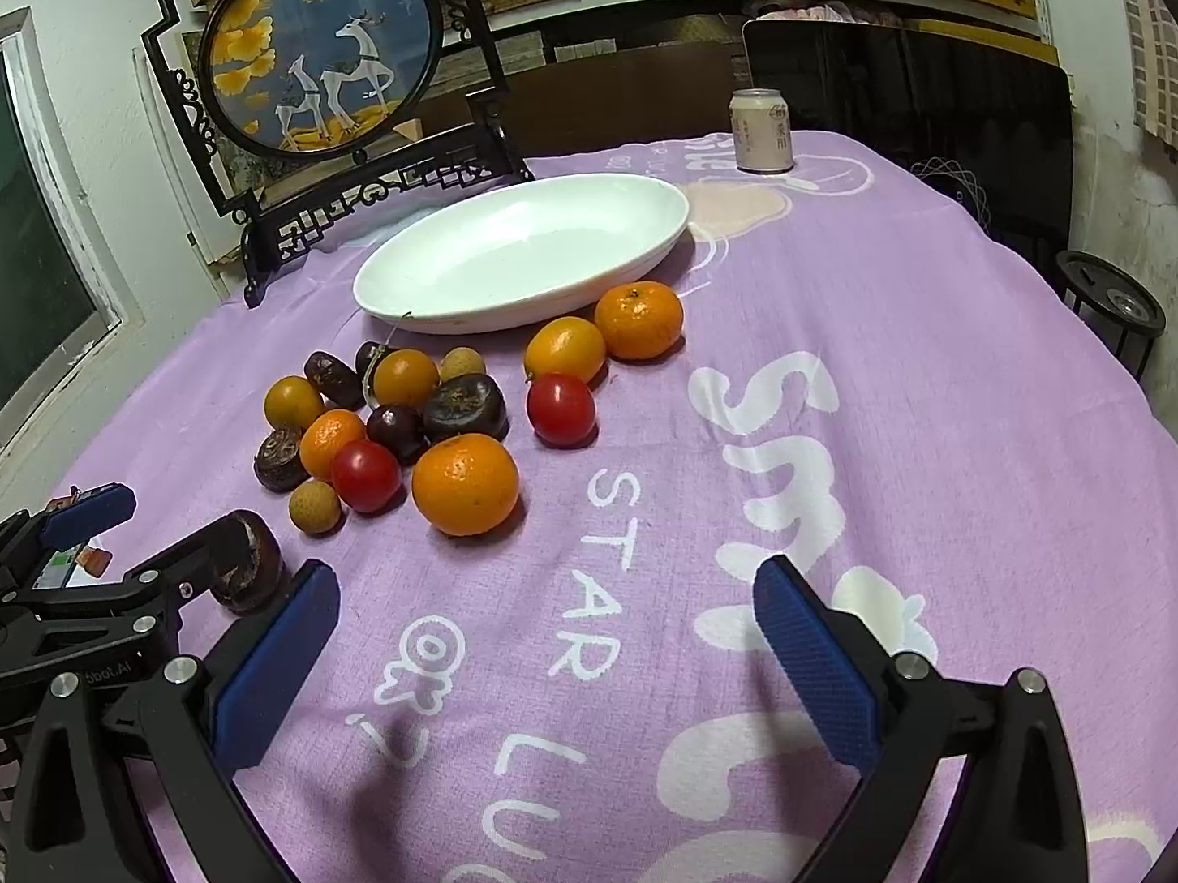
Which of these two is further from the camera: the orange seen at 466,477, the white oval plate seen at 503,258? The white oval plate is the farther one.
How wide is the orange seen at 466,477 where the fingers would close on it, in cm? I'd say 4.0 cm.
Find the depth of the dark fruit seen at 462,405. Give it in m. The camera is 0.228 m from the dark fruit seen at 462,405.
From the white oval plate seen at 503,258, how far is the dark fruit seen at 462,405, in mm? That's roughly 207 mm.
